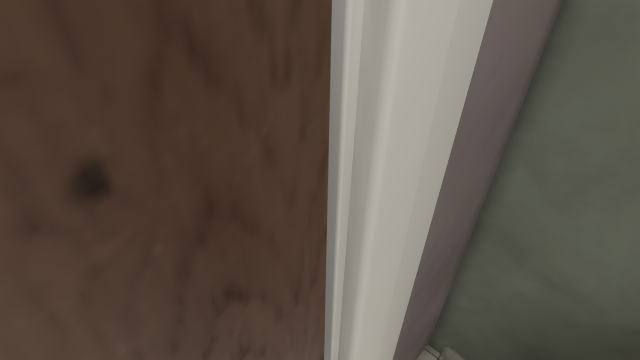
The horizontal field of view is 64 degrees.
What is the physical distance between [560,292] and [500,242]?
16.0 cm

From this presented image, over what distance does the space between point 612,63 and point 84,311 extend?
0.822 metres

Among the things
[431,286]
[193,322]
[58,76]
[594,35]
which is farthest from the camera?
[431,286]

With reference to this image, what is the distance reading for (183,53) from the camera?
92 mm

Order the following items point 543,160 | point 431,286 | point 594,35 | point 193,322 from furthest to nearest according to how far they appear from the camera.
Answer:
1. point 431,286
2. point 543,160
3. point 594,35
4. point 193,322

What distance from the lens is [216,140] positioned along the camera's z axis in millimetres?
112

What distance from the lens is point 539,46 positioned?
0.773 metres

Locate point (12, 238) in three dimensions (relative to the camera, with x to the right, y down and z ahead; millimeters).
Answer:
(-50, 10, 84)

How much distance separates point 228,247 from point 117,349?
0.119 feet

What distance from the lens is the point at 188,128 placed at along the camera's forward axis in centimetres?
10.3

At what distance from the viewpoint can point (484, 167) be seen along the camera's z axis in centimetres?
91.2

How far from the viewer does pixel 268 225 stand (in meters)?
0.151

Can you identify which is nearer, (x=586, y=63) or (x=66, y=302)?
(x=66, y=302)

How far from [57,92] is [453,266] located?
4.012 feet

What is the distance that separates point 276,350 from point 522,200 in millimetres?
911

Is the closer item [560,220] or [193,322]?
[193,322]

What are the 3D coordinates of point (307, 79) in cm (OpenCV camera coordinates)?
(-0.3, -2.5, 12.8)

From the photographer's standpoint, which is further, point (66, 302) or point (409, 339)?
point (409, 339)

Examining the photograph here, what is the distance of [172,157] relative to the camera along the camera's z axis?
10.4cm

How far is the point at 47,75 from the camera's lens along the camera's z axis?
0.074 metres

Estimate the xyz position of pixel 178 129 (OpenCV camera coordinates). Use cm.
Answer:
(-2.8, -1.0, 10.1)

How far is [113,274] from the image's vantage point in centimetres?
10.8

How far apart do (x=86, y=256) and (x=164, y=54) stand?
4.2cm
